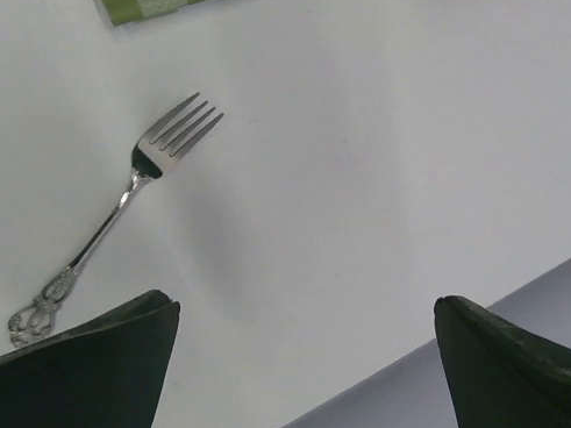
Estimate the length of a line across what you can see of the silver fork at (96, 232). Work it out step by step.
Actual size: about 19.4 cm
Opposite edges: (11, 340), (200, 104)
Size in the image = sqrt((200 - 11)^2 + (340 - 104)^2) = 302 px
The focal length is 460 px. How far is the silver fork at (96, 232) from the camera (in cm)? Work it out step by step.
Depth = focal length * actual size / size in the image = 460 * 19.4 / 302 = 29.5 cm
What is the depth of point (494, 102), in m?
0.375
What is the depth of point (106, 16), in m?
0.234
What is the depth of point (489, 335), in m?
0.106
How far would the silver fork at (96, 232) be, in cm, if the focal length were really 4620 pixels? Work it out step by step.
Depth = focal length * actual size / size in the image = 4620 * 19.4 / 302 = 296.8 cm
